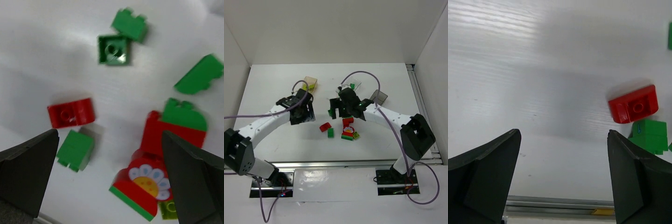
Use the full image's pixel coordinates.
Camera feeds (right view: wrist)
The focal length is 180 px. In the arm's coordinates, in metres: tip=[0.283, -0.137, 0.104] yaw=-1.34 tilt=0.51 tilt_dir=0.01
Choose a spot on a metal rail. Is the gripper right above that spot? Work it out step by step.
Metal rail: at (558, 203)
Spot straight below the gripper: (554, 98)
Error right in the picture ≈ 0.005 m
Error up in the picture ≈ -0.192 m
Picture right, in the arm's axes = (cos(yaw), sin(yaw)) = (cos(-1.34), sin(-1.34)) = (0.229, -0.973)
Picture up, in the arm's axes = (-sin(yaw), cos(yaw)) = (0.973, 0.229)
Move = error right * picture right + error up * picture up = 0.005 * (0.229, -0.973) + (-0.192) * (0.973, 0.229) = (-0.186, -0.049) m
New position = tip + move = (0.283, -0.137) + (-0.186, -0.049) = (0.097, -0.186) m
Distance to move = sqrt((-0.186)^2 + (-0.049)^2) = 0.192 m
Lined up (within 0.02 m)? 0.192 >= 0.02, so no
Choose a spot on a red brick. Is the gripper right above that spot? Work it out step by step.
Red brick: at (634, 104)
Spot straight below the gripper: (554, 98)
Error right in the picture ≈ 0.100 m
Error up in the picture ≈ -0.004 m
Picture right, in the arm's axes = (cos(yaw), sin(yaw)) = (cos(-1.34), sin(-1.34)) = (0.229, -0.973)
Picture up, in the arm's axes = (-sin(yaw), cos(yaw)) = (0.973, 0.229)
Move = error right * picture right + error up * picture up = 0.100 * (0.229, -0.973) + (-0.004) * (0.973, 0.229) = (0.019, -0.098) m
New position = tip + move = (0.283, -0.137) + (0.019, -0.098) = (0.302, -0.235) m
Distance to move = sqrt(0.019^2 + (-0.098)^2) = 0.100 m
Lined up (within 0.02 m)? 0.100 >= 0.02, so no
